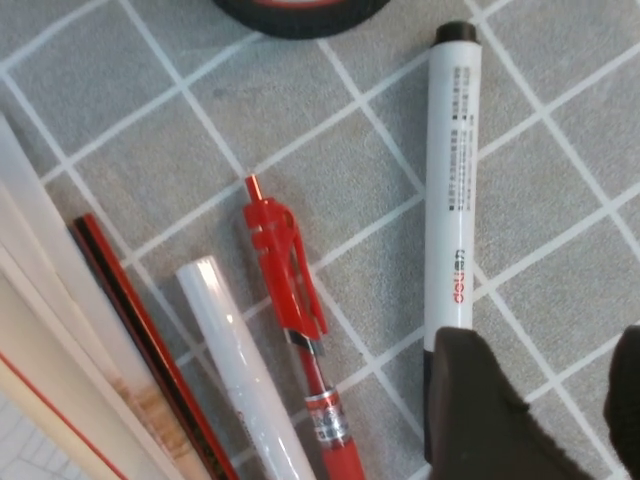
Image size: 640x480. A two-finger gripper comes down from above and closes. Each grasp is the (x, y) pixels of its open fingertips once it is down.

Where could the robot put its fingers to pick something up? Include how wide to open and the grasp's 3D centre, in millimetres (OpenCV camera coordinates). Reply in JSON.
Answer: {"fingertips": [[356, 101], [545, 141]], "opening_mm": 64, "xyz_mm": [46, -42, 203]}

